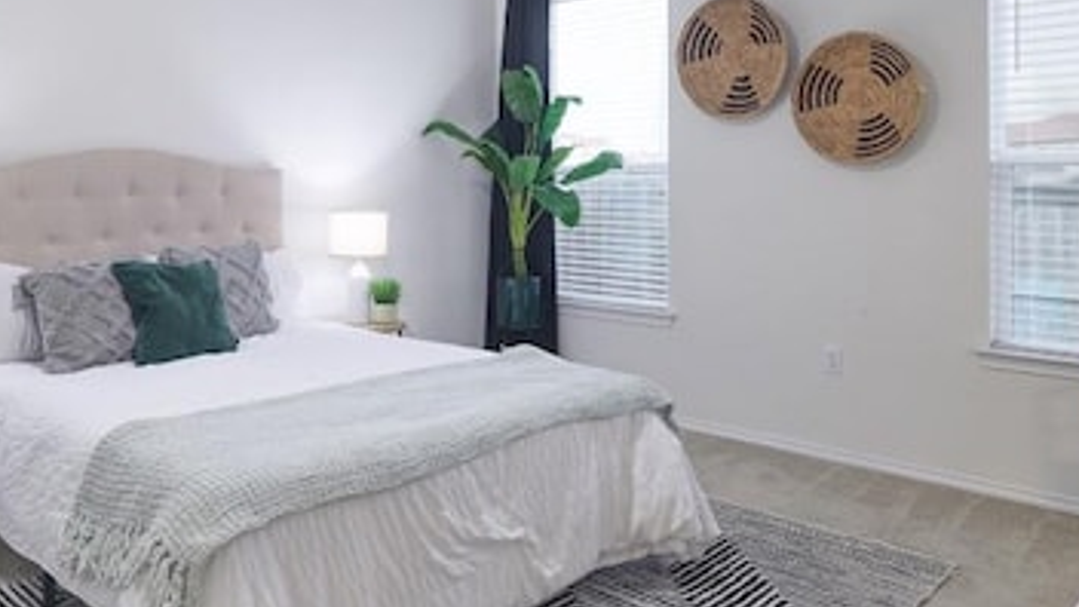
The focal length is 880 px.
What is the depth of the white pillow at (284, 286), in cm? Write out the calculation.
Edges: (278, 249), (292, 320)
True size ~ 31.9 cm
Apparent size = sqrt((292 - 278)**2 + (320 - 249)**2) = 72 px
Distance from the camera = focal length * true size / apparent size = 880 * 31.9 / 72 = 389.9 cm
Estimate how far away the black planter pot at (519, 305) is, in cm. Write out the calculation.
Edges: (519, 274), (519, 343)
True size ~ 36.8 cm
Apparent size = 343 - 274 = 69 px
Distance from the camera = focal length * true size / apparent size = 880 * 36.8 / 69 = 469.3 cm
